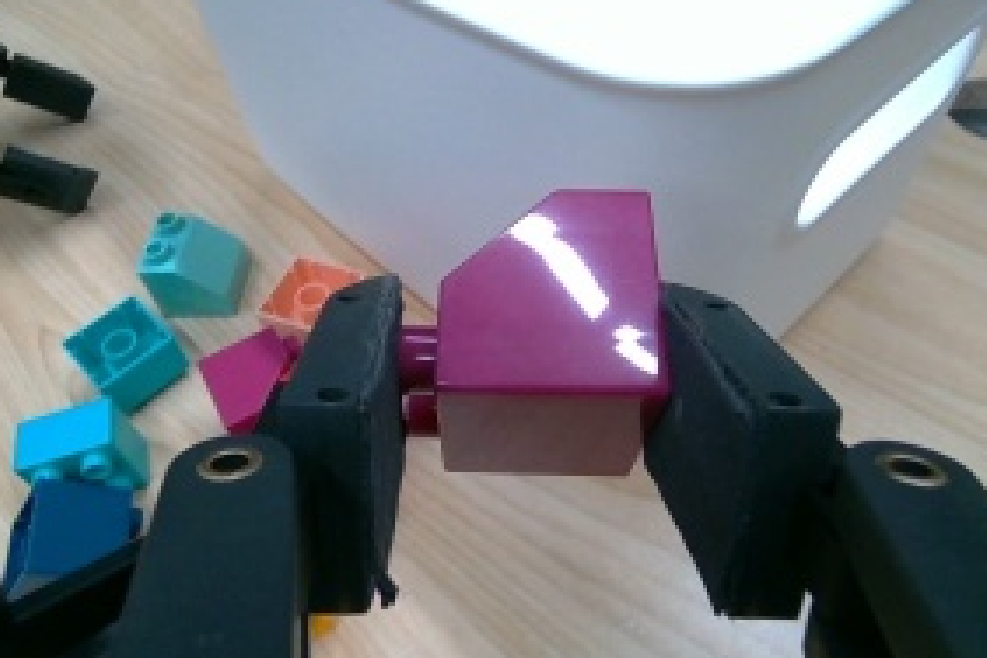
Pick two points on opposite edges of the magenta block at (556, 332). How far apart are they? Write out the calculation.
Real size ≈ 2.9 cm
Edges: (435, 332), (663, 332)
Size in pixels = 663 - 435 = 228 px
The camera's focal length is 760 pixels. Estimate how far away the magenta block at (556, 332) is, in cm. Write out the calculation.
Depth = focal length · real size / size in pixels = 760 · 2.9 / 228 = 9.7 cm
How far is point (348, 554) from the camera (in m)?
0.079
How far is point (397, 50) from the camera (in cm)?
18.8
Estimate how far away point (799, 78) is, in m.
0.140
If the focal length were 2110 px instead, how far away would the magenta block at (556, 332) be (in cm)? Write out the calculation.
Depth = focal length · real size / size in pixels = 2110 · 2.9 / 228 = 26.8 cm
